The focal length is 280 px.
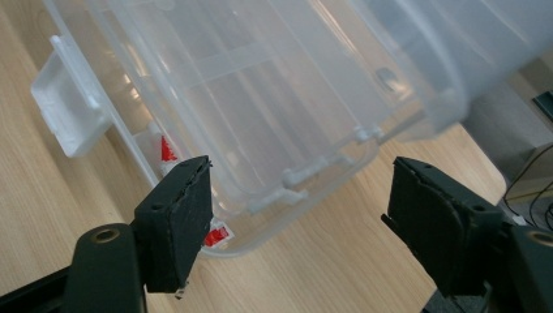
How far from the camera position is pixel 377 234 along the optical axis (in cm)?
33.4

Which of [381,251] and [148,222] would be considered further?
[381,251]

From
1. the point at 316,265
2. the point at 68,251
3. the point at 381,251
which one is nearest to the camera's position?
the point at 68,251

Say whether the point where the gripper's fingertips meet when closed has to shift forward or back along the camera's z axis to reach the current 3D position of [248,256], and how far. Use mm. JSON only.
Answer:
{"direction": "forward", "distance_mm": 161}

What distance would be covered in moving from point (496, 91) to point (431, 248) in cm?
206.5

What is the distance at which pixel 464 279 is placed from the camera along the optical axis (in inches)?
2.68

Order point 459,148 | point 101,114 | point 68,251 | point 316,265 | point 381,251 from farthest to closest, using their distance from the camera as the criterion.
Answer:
point 459,148 → point 381,251 → point 316,265 → point 68,251 → point 101,114

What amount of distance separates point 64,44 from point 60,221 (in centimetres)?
14.0

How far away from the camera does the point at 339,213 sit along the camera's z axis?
0.328 metres

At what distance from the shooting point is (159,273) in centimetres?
7.0

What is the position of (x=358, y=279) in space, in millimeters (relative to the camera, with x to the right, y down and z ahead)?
(88, 132, 302)

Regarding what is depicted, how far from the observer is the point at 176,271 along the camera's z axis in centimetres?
7.0

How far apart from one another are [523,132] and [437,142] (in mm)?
1635

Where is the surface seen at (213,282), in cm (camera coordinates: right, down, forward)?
(-5.6, 11.3, 25.3)

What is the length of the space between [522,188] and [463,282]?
160.6 centimetres

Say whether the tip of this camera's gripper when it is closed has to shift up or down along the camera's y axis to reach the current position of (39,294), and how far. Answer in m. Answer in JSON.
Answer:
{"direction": "down", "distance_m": 0.022}

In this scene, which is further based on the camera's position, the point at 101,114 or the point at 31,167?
the point at 31,167

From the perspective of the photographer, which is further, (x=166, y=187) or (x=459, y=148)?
(x=459, y=148)

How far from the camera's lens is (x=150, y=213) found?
6.5cm

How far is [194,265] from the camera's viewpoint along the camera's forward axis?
0.252m

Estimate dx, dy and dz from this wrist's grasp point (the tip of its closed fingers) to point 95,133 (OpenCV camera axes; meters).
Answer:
(-0.135, -0.022, 0.085)

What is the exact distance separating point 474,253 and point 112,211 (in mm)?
263

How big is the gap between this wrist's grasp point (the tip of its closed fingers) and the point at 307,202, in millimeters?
212

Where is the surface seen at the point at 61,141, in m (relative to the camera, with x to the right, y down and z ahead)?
(-0.156, -0.011, 0.205)

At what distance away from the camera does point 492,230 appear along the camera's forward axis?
6.4 centimetres

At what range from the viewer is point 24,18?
11.33 inches

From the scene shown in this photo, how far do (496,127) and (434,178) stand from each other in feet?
6.057
